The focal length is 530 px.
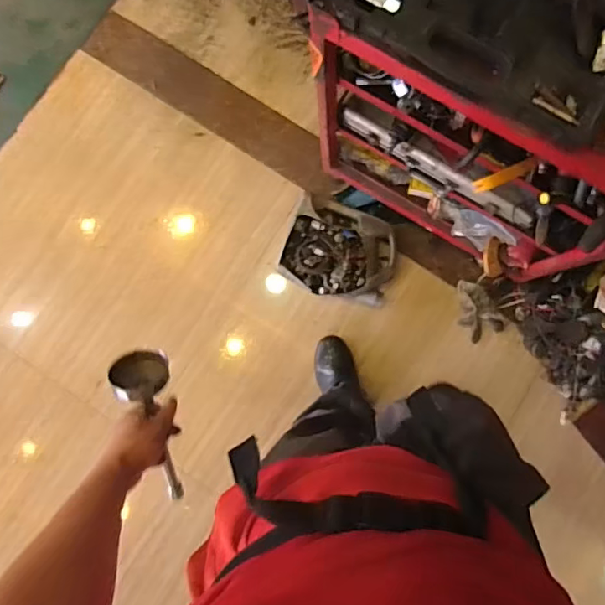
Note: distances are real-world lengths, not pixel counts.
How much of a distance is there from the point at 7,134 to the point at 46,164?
0.18 metres

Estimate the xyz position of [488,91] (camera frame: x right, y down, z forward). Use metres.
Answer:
(0.248, -0.281, 0.665)

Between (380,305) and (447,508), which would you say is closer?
(447,508)

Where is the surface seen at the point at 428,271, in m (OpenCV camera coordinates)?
(0.361, -0.092, 1.479)

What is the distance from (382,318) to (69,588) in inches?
43.99

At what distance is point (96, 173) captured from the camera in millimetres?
1589

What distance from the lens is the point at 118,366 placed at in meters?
0.69

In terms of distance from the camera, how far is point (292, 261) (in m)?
1.42

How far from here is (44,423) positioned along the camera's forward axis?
5.109 feet

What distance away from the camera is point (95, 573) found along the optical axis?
511 millimetres

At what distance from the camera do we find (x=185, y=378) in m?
1.54

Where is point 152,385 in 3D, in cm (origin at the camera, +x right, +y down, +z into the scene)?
(-18.4, 10.1, 68.9)

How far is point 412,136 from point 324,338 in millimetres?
631

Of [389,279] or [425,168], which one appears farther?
[389,279]

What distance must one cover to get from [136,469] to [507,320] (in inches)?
43.38

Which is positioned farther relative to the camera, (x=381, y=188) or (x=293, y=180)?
(x=293, y=180)

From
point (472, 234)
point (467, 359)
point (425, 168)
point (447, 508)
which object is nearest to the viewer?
point (447, 508)

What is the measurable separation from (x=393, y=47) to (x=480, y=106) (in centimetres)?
14.4

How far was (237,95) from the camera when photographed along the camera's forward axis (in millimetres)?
1560

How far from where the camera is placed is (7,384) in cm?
156.1

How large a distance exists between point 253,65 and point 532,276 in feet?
3.33

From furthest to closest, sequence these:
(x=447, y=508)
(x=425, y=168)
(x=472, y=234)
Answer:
(x=472, y=234)
(x=425, y=168)
(x=447, y=508)

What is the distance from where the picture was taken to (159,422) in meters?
0.70
